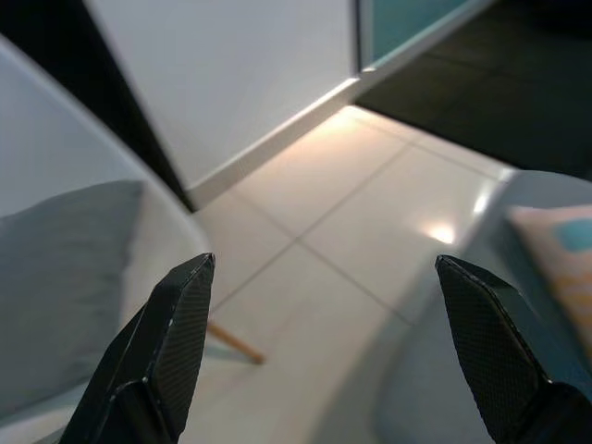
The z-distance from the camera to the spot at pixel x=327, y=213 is 1171 millimetres.
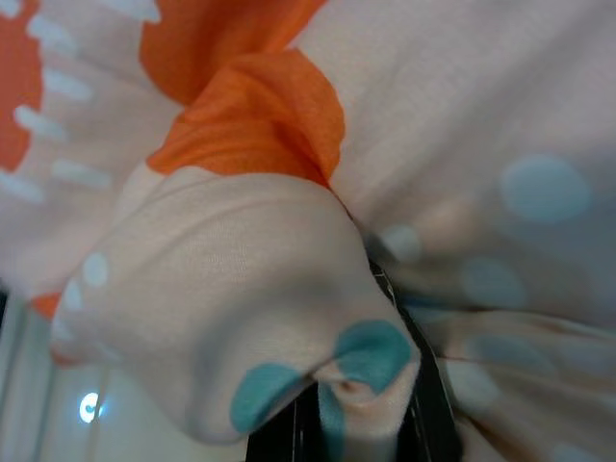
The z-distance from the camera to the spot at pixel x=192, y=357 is 60 millimetres.
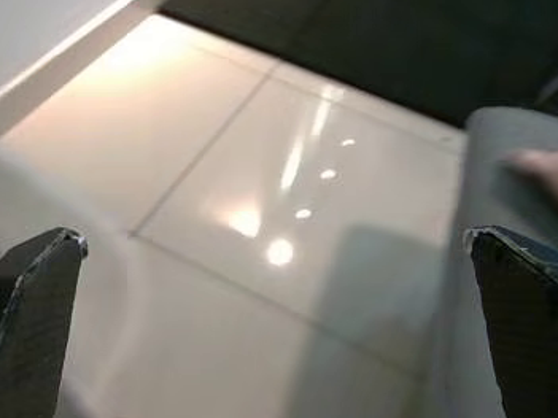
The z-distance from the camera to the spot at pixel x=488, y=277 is 107 millimetres.
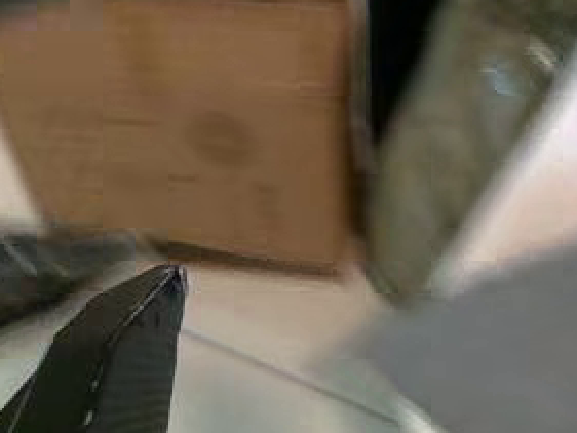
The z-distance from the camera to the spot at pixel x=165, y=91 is 912 millimetres.
